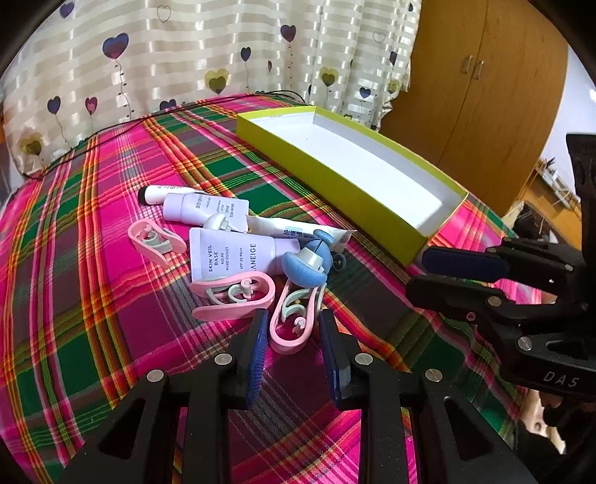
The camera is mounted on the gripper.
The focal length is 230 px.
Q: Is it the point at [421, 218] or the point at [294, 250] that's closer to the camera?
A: The point at [294, 250] is closest.
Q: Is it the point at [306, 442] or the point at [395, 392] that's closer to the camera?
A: The point at [395, 392] is closest.
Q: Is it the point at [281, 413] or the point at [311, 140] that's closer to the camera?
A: The point at [281, 413] is closest.
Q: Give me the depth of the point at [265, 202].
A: Maybe 198 mm.
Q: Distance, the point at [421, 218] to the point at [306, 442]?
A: It comes to 224 mm.
